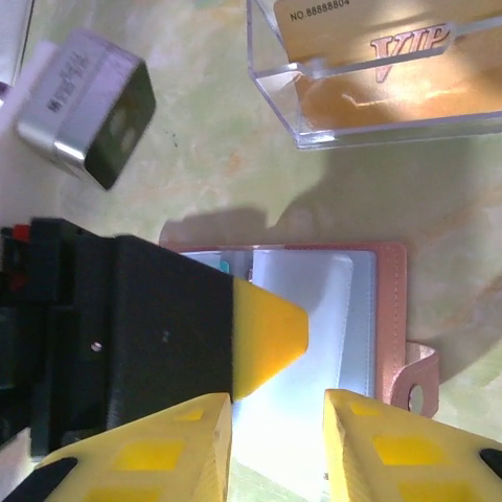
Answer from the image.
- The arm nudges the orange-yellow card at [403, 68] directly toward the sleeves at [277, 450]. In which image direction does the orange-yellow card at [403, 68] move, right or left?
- left
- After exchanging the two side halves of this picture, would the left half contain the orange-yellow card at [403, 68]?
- yes
